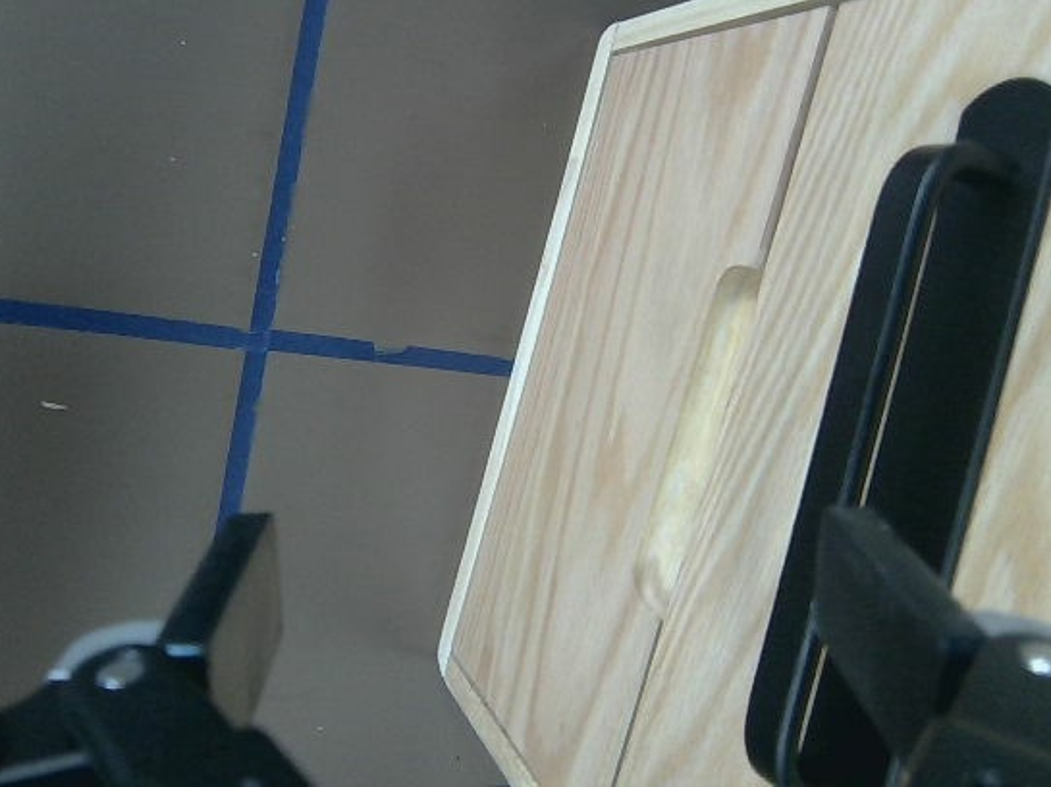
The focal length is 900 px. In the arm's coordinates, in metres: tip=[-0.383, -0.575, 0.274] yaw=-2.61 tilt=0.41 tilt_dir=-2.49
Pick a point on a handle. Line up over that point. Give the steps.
Handle: at (942, 280)
Spot straight below the gripper: (282, 322)
Offset right in the image ≈ 0.124 m
Offset up in the image ≈ 0.036 m
Image right, in the arm's axes = (cos(yaw), sin(yaw)) = (cos(-2.61), sin(-2.61)) = (-0.862, -0.507)
Image up, in the arm's axes = (-sin(yaw), cos(yaw)) = (0.507, -0.862)
Move = offset right × image right + offset up × image up = 0.124 × (-0.862, -0.507) + 0.036 × (0.507, -0.862) = (-0.089, -0.094) m
New position = tip + move = (-0.383, -0.575) + (-0.089, -0.094) = (-0.472, -0.669) m
Distance to move = √((-0.089)² + (-0.094)²) = 0.129 m
Lined up to begin with (within 0.02 m)? 0.129 ≥ 0.02, so no
